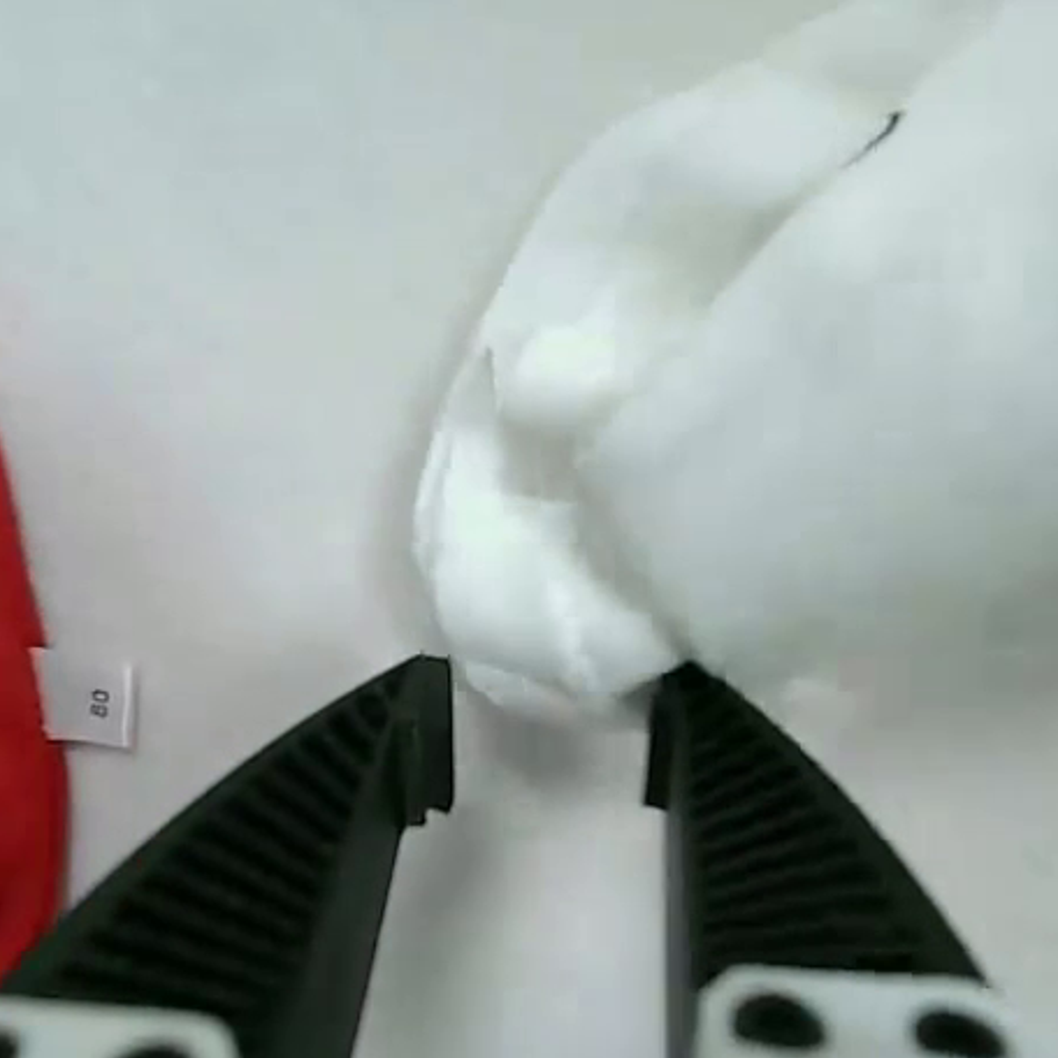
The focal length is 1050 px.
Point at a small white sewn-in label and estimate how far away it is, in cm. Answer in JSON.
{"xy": [82, 692], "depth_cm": 17.1}
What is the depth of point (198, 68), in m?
0.157
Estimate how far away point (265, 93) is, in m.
0.154
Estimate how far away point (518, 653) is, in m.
0.138
